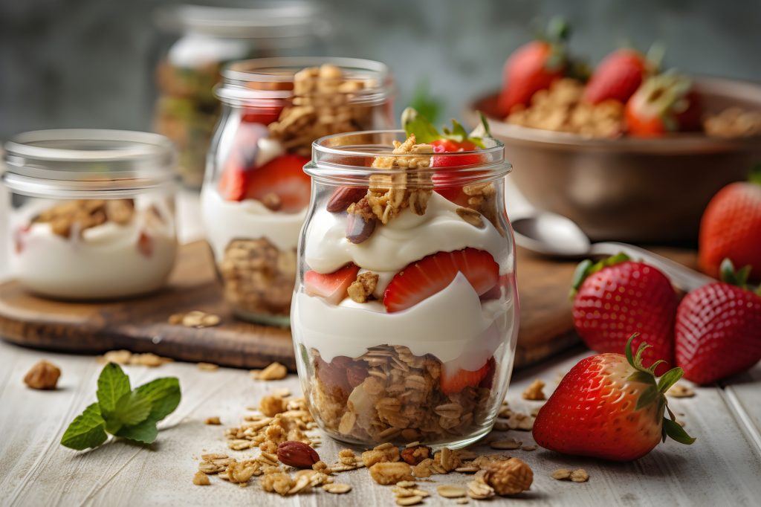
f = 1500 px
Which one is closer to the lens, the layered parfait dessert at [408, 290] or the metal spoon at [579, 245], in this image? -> the layered parfait dessert
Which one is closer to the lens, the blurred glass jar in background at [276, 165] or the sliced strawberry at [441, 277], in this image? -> the sliced strawberry
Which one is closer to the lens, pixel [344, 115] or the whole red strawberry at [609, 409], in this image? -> the whole red strawberry at [609, 409]
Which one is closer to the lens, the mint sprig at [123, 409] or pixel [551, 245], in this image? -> the mint sprig at [123, 409]
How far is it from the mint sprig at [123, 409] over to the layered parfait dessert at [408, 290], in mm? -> 109 millimetres
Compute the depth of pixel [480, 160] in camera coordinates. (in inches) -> 19.1 inches
